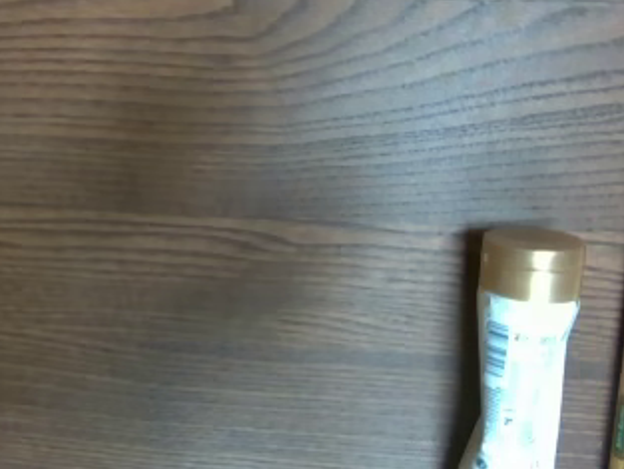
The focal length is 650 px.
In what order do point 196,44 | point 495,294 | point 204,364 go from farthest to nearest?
point 204,364 > point 196,44 > point 495,294

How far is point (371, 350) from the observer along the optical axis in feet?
1.228

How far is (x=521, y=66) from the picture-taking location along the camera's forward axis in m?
0.352

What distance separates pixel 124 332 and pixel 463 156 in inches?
8.49

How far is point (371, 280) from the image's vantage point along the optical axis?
369 millimetres

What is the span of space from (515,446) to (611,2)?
0.777ft

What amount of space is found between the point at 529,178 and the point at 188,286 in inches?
7.84

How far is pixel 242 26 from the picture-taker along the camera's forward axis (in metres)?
0.348

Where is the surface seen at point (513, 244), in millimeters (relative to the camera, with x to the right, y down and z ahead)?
(98, 4, 323)

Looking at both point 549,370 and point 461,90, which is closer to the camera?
point 549,370

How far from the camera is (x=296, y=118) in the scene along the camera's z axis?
35.5 centimetres

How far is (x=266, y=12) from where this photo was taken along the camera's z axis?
0.347 metres

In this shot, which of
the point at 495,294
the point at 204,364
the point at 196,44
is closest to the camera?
the point at 495,294

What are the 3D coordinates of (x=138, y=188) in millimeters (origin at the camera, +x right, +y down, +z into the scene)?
(-98, -26, 360)

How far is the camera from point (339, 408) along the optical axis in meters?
0.379

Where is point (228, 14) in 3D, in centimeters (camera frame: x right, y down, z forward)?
(-4.6, -12.0, 34.7)

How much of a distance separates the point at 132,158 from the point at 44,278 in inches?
3.41

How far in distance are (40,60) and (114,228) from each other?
10.3 centimetres

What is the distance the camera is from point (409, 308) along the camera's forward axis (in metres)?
0.371

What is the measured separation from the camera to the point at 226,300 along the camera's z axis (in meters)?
0.370

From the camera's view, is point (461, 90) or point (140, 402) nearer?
point (461, 90)

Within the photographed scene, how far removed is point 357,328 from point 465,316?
0.061m
